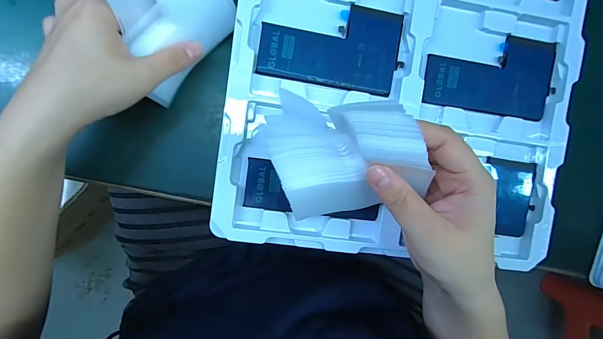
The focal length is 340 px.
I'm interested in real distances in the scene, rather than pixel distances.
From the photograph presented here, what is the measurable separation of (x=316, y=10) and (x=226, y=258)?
28.5 centimetres

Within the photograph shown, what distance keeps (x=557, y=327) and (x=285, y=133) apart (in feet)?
4.206

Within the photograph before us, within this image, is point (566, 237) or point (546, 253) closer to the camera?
point (546, 253)

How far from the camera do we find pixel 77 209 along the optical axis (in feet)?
2.446

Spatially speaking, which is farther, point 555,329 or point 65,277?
point 555,329

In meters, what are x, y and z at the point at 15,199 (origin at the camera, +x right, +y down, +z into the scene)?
(-0.185, 0.020, 0.219)

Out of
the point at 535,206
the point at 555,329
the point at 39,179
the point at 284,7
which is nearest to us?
the point at 39,179

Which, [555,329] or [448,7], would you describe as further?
[555,329]

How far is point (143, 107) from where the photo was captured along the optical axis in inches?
11.82

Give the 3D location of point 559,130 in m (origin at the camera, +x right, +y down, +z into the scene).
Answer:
(0.217, -0.033, 0.284)

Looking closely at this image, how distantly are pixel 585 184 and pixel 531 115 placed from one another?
155mm

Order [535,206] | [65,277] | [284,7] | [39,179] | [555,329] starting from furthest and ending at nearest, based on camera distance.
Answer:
1. [555,329]
2. [65,277]
3. [535,206]
4. [284,7]
5. [39,179]

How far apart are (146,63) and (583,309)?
1.273 metres

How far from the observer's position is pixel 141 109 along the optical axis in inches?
11.81

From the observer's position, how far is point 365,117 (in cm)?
18.6

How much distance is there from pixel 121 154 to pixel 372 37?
0.775ft

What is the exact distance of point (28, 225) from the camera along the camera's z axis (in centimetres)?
23.2

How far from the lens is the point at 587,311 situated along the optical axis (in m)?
0.961

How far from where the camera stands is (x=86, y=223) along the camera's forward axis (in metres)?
0.788

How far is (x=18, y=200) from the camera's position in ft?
0.721

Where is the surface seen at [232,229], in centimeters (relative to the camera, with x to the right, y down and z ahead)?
(-5.3, 4.6, 25.8)

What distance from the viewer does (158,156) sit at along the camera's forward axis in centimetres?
30.5

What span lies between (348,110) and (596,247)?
0.356 m
